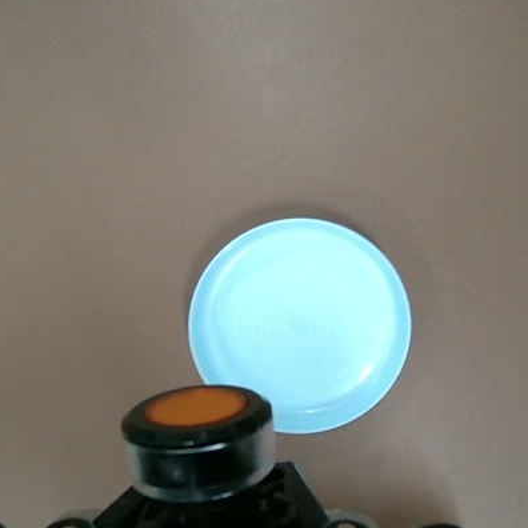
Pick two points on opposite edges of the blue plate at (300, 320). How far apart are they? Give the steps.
True span ≈ 18.7 cm
Edges: (212, 260), (393, 383)
Span in pixels = √((393 - 212)² + (383 - 260)²) = 219 px
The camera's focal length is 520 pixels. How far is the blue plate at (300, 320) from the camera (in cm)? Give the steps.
Distance from the camera = focal length · true span / span in pixels = 520 · 18.7 / 219 = 44.4 cm
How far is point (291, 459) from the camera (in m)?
0.481
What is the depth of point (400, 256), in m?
0.437
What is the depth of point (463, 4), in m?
0.394
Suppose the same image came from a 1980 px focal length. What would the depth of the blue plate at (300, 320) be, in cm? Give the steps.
Distance from the camera = focal length · true span / span in pixels = 1980 · 18.7 / 219 = 169.1 cm
